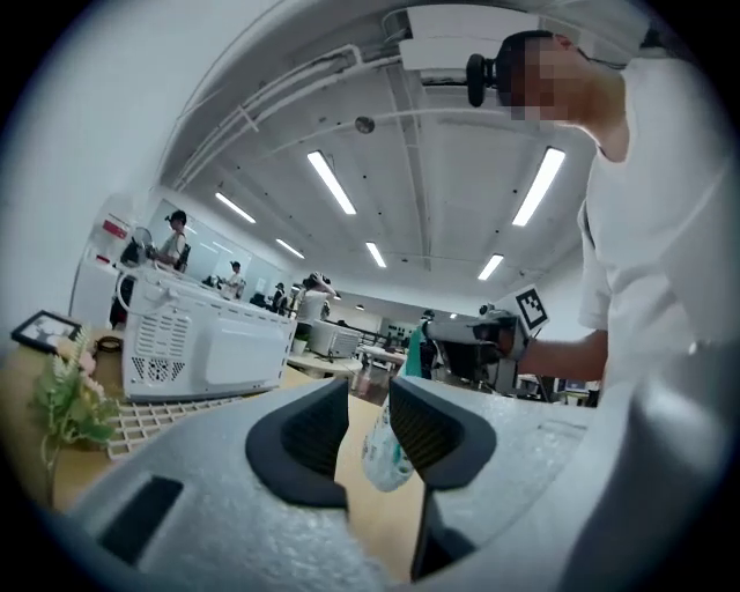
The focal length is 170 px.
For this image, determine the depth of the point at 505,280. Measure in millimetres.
4411 mm

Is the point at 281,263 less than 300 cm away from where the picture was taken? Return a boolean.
false

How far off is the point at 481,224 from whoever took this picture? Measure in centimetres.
295.1 cm

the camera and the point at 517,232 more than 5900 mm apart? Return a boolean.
false

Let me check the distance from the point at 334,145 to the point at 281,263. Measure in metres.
4.497 m

